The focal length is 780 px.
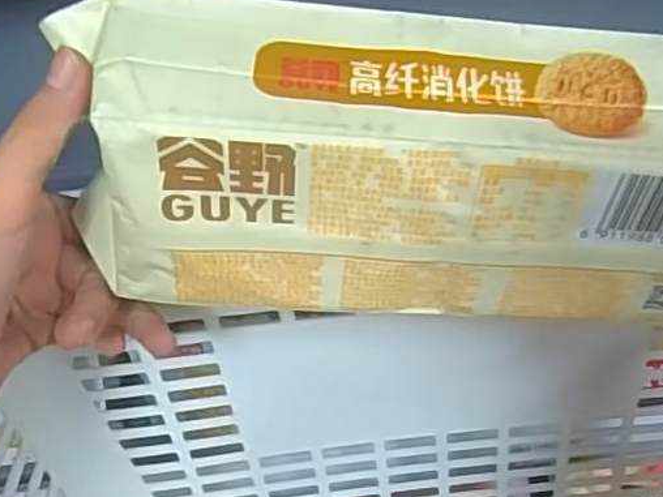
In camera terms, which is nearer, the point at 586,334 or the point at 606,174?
the point at 606,174

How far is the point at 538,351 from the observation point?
0.378m

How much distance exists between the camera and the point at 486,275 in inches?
10.27

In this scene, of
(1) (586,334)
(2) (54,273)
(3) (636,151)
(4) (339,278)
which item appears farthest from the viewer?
(1) (586,334)

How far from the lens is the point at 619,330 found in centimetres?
36.8

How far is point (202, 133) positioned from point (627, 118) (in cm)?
12.9

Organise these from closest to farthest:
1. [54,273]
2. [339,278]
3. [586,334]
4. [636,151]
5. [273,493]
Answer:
[636,151] < [339,278] < [54,273] < [586,334] < [273,493]

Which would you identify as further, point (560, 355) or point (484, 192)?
point (560, 355)

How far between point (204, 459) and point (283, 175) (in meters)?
0.238

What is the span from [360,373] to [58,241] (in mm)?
163

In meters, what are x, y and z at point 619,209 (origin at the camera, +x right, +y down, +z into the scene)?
(0.090, -0.012, 0.238)

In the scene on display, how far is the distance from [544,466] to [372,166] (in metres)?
0.277

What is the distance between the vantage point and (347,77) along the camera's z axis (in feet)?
0.787

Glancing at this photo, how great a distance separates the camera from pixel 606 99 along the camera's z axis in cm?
24.1

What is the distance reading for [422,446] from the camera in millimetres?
423

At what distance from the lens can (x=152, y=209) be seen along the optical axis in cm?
24.0

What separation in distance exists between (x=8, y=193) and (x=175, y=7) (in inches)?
3.06

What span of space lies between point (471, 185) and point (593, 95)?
5.1 cm

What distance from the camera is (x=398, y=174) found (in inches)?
9.02

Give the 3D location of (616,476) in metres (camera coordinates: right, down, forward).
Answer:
(0.166, 0.133, 0.438)

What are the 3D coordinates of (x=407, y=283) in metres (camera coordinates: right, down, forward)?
(0.026, 0.012, 0.264)

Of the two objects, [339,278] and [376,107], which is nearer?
[376,107]

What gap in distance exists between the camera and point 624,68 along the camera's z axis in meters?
0.248
